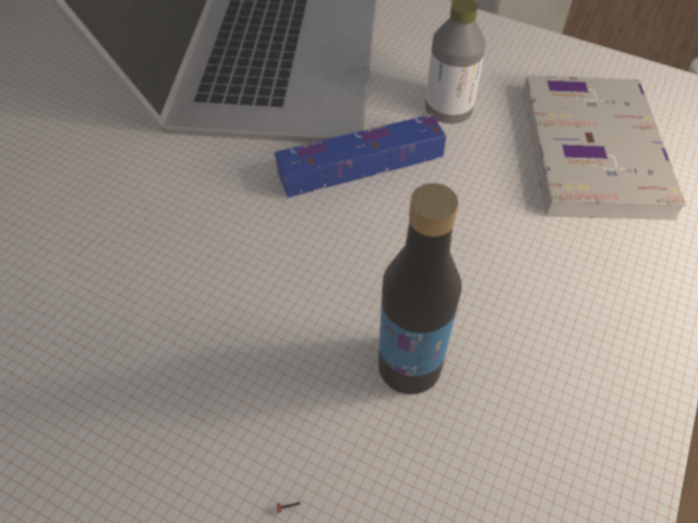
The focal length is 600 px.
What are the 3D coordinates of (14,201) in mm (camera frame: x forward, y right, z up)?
(684, -364, 66)

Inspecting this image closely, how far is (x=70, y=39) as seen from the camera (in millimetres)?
857

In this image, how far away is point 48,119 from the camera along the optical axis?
0.762m

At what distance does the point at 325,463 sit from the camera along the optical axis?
0.507 m

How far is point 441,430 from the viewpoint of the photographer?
0.520 meters

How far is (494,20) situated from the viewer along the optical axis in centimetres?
88.4

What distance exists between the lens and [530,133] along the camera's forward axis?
0.739m

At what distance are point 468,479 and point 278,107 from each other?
492mm

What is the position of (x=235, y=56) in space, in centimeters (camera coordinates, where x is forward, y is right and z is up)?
(81.3, -15.1, 27.4)

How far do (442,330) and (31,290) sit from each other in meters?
0.417

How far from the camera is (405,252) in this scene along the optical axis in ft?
1.344

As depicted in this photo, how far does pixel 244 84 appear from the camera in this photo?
780 millimetres

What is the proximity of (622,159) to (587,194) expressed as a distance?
7.7cm

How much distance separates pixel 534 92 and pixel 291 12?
1.220 ft

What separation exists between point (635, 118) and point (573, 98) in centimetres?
7.9

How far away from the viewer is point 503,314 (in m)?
0.588

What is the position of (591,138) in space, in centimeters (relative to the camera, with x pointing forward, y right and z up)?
(69.7, 29.0, 14.6)

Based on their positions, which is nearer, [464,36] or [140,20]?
[464,36]

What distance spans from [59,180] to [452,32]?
1.550 ft
